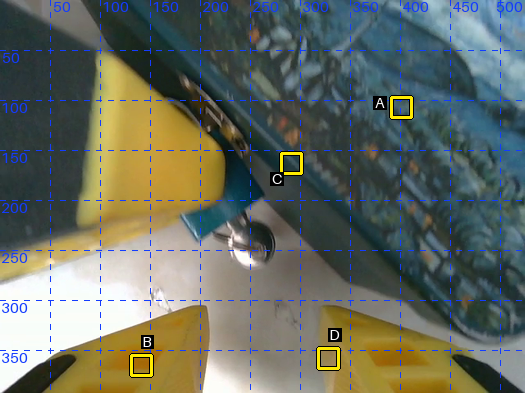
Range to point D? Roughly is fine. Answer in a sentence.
The estimated depth of point D from the camera is 8 cm.
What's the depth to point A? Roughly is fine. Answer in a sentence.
Along the camera's viewing axis, point A is 7 cm out.
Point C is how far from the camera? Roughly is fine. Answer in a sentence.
The image puts point C at a depth of 7 cm.
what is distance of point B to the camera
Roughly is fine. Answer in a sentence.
The distance from the camera to point B is 7 cm.
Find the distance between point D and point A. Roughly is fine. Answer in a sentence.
In the real scene, point D and point A are separated by 7 cm, point to point.
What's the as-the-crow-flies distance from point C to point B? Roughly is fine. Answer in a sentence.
Taking depth into account, point C and point B are 6 cm apart.
